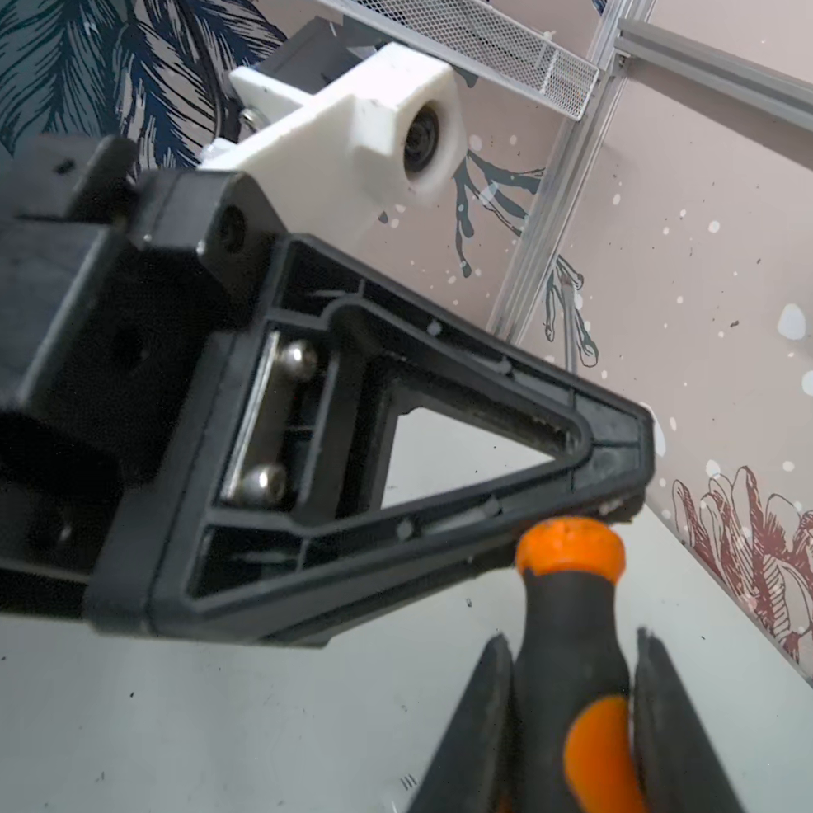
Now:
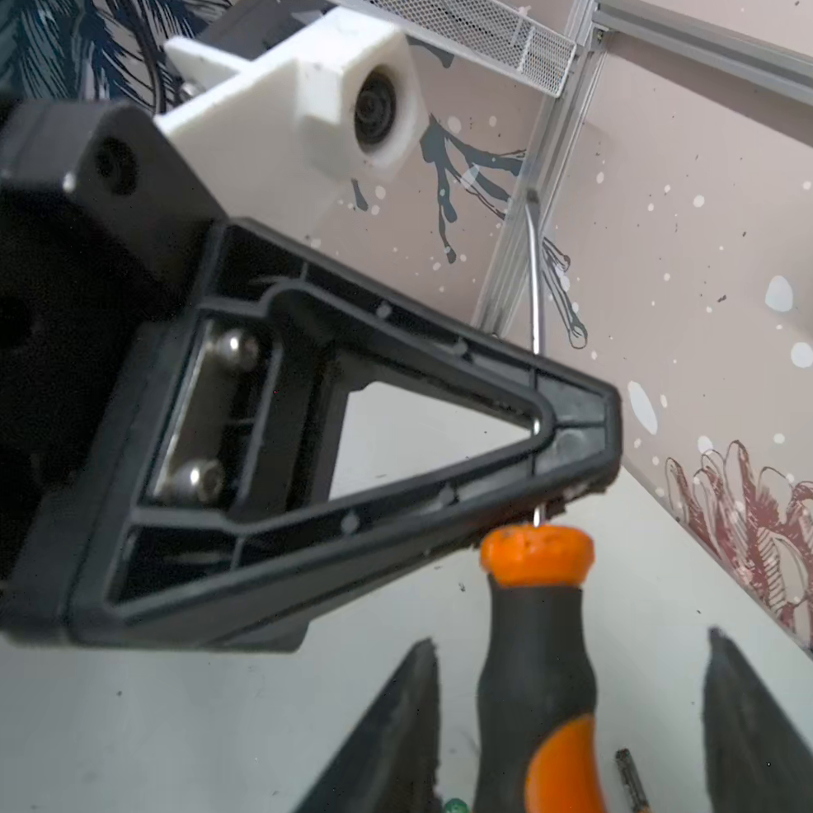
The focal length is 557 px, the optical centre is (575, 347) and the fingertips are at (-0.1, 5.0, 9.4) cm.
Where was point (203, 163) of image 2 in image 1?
[271, 190]
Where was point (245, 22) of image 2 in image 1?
[303, 54]
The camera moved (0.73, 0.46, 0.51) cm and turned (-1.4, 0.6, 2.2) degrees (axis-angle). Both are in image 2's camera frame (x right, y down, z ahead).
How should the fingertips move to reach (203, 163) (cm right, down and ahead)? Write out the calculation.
Same point in image 1: (271, 190)
Lens distortion: small
Without the rotation = (271, 190) rotated by (1.4, -0.6, -2.2) degrees = (255, 186)
Shift in x = 255 - 203 = 52 px
Pixels from centre = 255 - 575 = -320 px
Depth = (focal length * move right - pixels from centre * move ahead) / shift = (557 * 0.73 - (-320) * 0.51) / 52 = (406.61 - (-163.2)) / 52 = 569.81 / 52 = 11.0 cm
Right of the camera ≈ -7.4 cm
Down from the camera ≈ -3.4 cm
Offset = (right, down, depth) - fingertips = (-7.4, -3.4, 11.0) - (-0.1, 5.0, 9.4) = (-7.3, -8.4, 1.6) cm
Would closing now pinch that exact spot? no
